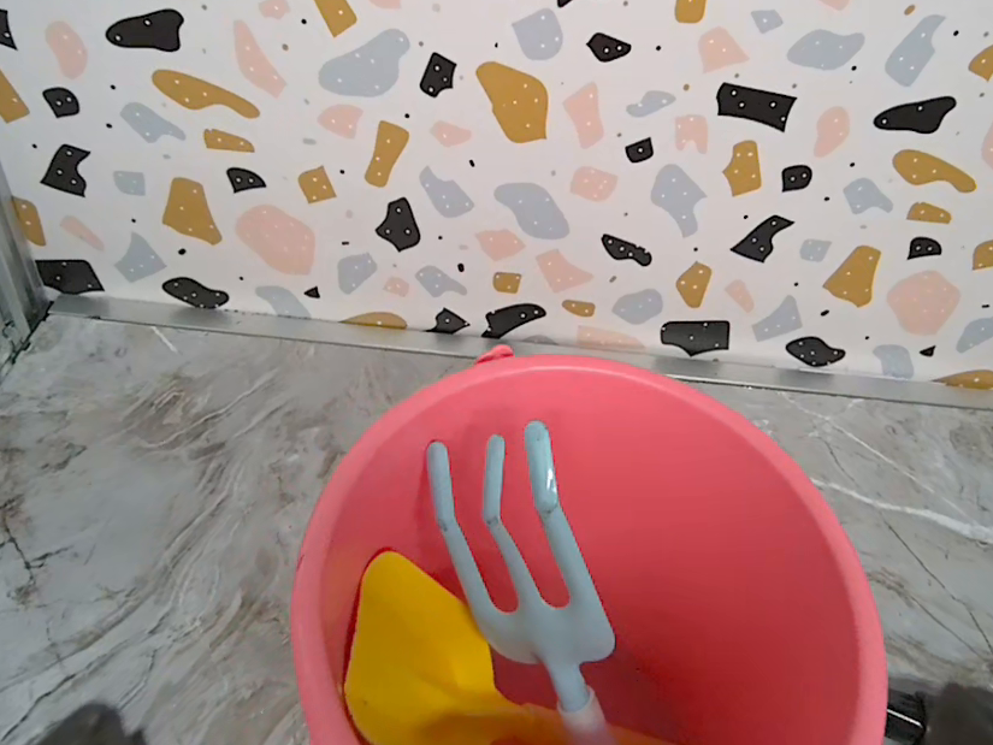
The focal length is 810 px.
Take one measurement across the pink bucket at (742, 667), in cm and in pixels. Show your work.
Real size ≈ 19.8 cm
Edges: (295, 658), (884, 658)
Size in pixels = 884 - 295 = 589 px
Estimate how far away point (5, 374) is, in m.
0.563
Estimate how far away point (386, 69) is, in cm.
52.2
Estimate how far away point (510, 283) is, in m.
0.624
